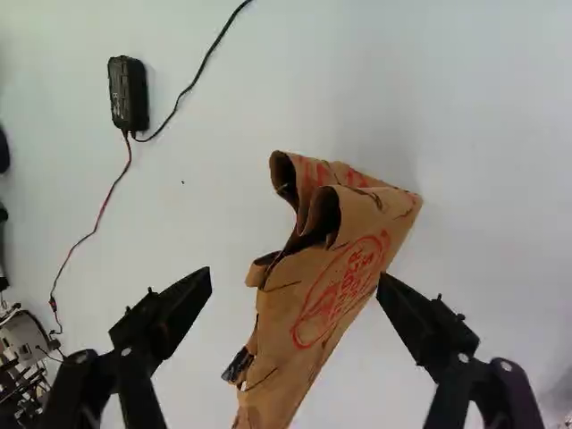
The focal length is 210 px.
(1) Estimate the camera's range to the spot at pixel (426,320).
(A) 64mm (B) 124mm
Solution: B
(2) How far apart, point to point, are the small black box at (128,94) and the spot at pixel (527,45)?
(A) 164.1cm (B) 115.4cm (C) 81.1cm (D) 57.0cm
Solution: C
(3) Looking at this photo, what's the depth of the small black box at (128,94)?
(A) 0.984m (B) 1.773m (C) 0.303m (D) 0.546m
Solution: D
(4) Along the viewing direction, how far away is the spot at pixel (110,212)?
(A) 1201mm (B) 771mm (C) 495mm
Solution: B
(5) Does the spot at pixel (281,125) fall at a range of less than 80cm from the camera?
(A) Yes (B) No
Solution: A
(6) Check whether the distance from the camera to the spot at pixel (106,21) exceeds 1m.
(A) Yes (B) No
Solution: B
